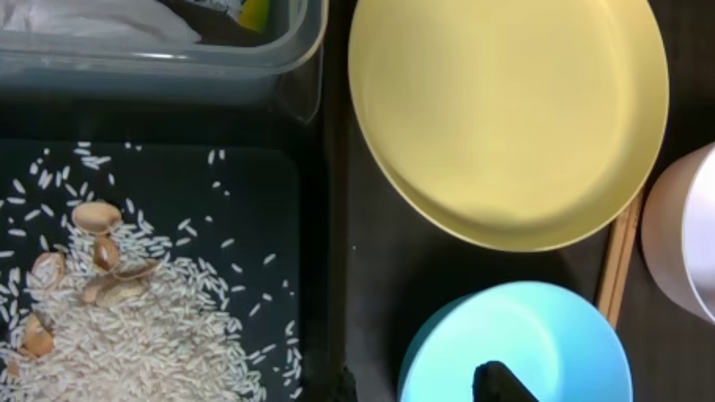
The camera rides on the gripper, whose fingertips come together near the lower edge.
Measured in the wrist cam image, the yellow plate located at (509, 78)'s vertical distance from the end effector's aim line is 11 mm up.
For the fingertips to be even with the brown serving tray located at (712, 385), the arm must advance 172 mm.
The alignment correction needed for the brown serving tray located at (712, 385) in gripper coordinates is 194 mm to the right and 173 mm down.
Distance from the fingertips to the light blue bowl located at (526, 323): 197 mm.
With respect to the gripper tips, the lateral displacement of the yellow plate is 56 mm to the right.
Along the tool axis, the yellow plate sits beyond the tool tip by 219 mm.
